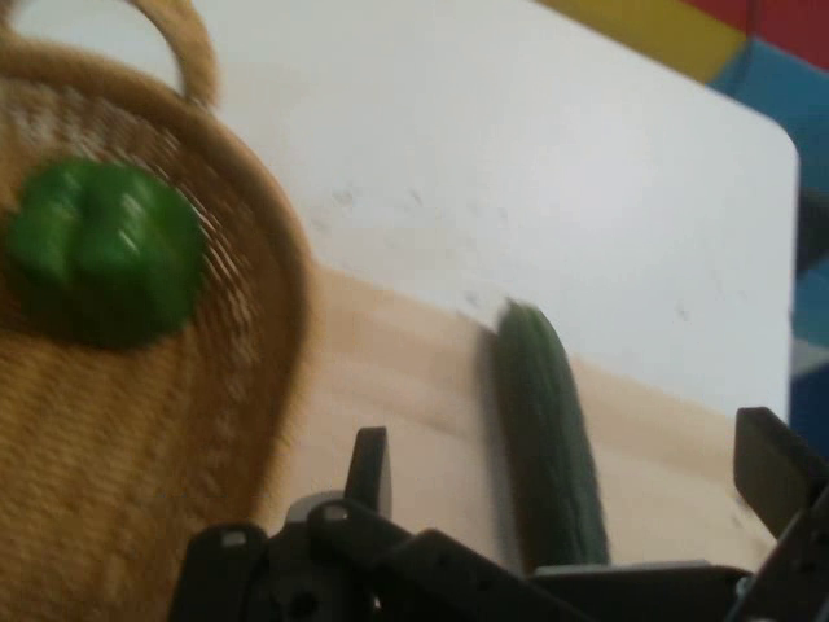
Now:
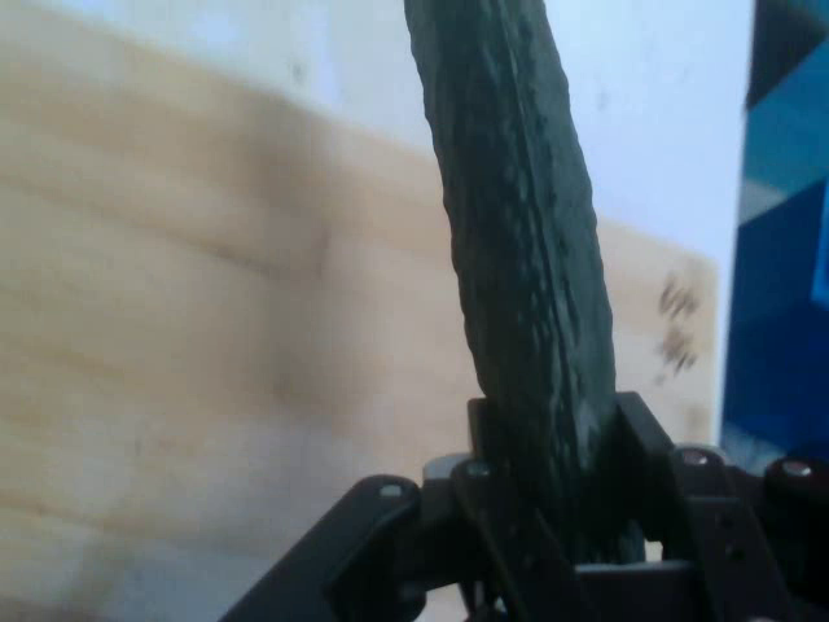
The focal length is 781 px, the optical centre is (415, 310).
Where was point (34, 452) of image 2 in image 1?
hidden
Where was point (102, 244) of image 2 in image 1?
[372, 421]
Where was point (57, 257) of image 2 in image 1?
[346, 430]
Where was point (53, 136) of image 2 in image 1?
[342, 350]
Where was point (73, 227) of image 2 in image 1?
[354, 410]
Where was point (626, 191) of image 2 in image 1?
[710, 383]
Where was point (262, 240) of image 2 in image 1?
[466, 419]
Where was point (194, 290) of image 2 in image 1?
[426, 453]
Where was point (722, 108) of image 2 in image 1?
[778, 318]
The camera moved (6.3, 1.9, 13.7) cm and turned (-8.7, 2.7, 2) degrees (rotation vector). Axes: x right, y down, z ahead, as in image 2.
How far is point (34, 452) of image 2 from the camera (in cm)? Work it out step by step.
Same point in image 1: hidden, so can't triangulate
Depth ≈ 23.5 cm
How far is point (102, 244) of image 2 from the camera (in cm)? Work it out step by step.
Same point in image 1: (372, 421)
Lens distortion: small
Corrected for the turn = (372, 421) rotated by (8.7, -2.7, -2) degrees = (337, 304)
Disparity in x = 337 - 102 = 235 px
Pixels from centre = 337 - 415 = -78 px
Depth = (focal length * move right - pixels from centre * move ahead) / disparity = (781 * 6.3 - (-78) * 13.7) / 235 = (4920.3 - (-1068.6)) / 235 = 5988.9 / 235 = 25.5 cm
